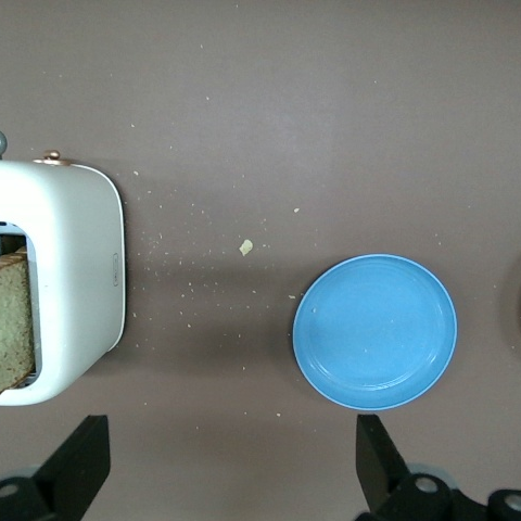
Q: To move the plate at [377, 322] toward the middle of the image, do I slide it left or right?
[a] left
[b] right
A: [a]
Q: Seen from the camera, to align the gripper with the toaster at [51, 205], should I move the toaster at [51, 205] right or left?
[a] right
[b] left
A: [a]
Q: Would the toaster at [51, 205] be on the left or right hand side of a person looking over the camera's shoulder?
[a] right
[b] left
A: [b]
